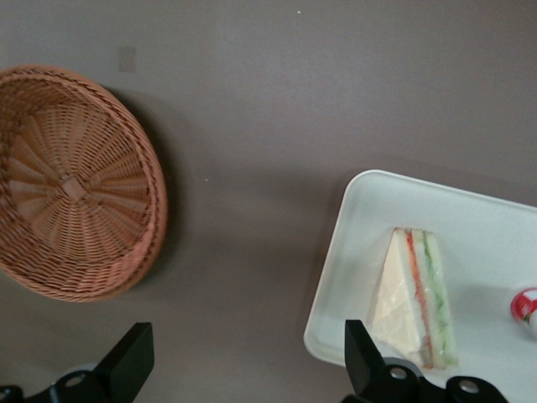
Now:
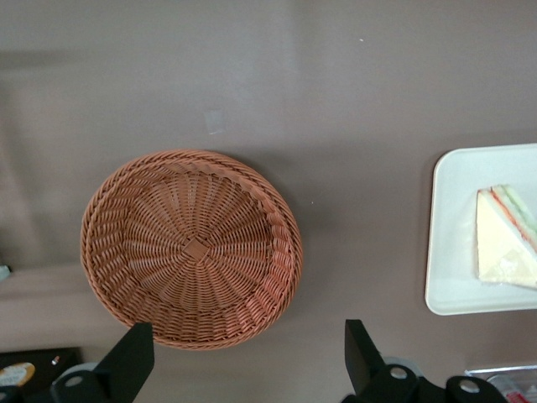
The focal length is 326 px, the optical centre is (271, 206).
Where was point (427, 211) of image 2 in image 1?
[331, 232]
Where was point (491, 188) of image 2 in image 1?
[410, 230]
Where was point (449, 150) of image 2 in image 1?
[370, 169]
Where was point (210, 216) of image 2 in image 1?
[94, 157]
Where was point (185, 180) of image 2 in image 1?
[80, 112]
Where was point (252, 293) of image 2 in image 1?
[121, 256]
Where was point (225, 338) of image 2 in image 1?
[71, 291]
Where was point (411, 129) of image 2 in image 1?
[333, 131]
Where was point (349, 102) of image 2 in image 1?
[271, 79]
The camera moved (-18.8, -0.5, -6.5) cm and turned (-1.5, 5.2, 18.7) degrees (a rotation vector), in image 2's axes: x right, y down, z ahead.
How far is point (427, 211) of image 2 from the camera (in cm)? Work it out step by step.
Same point in image 1: (331, 232)
Lens distortion: small
With the camera's turn undone = (331, 232) rotated by (1.5, -5.2, -18.7) degrees = (305, 208)
Parallax in x = 305 - 427 = -122 px
Pixels from centre = 305 - 271 = 34 px
Depth = (focal length * move right - pixels from centre * move ahead) / parallax = (326 * (-18.8) - 34 * (-6.5)) / (-122) = (-6128.8 - (-221)) / (-122) = -5907.8 / (-122) = 48.4 cm
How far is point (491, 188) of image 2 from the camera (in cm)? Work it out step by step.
Same point in image 1: (410, 230)
Lens distortion: small
With the camera's turn undone = (410, 230) rotated by (1.5, -5.2, -18.7) degrees = (376, 181)
Parallax in x = 376 - 491 = -115 px
Pixels from centre = 376 - 271 = 105 px
Depth = (focal length * move right - pixels from centre * move ahead) / parallax = (326 * (-18.8) - 105 * (-6.5)) / (-115) = (-6128.8 - (-682.5)) / (-115) = -5446.3 / (-115) = 47.4 cm
